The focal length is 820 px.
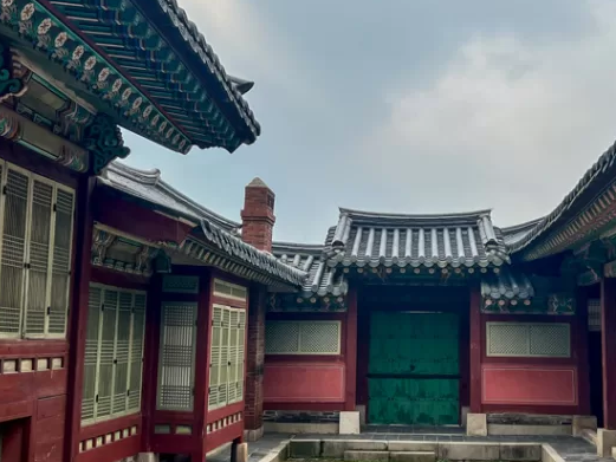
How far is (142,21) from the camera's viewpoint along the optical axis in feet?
17.6

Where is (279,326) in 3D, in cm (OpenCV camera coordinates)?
(-56, 198, 1722)

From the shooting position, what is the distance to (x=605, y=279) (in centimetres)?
1375

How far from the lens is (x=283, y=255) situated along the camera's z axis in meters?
19.5

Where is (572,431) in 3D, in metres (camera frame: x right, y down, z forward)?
(5.24, 3.99, 15.83)

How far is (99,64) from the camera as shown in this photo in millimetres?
6054

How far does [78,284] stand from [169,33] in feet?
10.5

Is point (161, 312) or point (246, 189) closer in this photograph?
point (161, 312)

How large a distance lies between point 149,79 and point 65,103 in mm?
1103

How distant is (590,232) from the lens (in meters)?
11.9

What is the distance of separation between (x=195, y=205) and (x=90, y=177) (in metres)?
7.06

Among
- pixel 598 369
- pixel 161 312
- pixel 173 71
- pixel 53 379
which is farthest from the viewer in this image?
pixel 598 369

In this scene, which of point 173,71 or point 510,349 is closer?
point 173,71

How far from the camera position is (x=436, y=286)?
57.5ft

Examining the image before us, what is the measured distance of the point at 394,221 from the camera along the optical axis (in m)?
19.8

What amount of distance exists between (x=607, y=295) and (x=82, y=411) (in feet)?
29.5

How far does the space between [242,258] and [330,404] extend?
6.58 meters

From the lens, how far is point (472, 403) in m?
16.2

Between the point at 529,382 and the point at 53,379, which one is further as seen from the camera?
the point at 529,382

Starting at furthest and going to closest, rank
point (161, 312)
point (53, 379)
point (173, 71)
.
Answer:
point (161, 312) > point (53, 379) > point (173, 71)

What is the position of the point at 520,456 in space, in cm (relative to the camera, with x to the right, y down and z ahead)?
(389, 412, 1471)

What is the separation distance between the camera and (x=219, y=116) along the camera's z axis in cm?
746

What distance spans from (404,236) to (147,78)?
13.2 m
